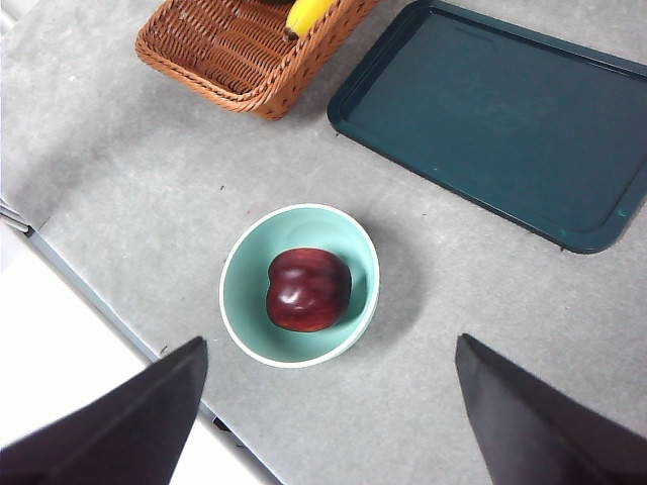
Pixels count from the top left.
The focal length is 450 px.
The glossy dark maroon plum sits 0.195 m from the gripper's fingertips.
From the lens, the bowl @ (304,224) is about 0.364 m away.
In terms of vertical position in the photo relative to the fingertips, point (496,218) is further up.
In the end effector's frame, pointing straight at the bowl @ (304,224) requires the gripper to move down.
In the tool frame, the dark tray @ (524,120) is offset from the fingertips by 0.157 m to the right, 0.029 m up and 0.280 m forward.
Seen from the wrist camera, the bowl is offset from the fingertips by 0.022 m to the left.
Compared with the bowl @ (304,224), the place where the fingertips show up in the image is lower.
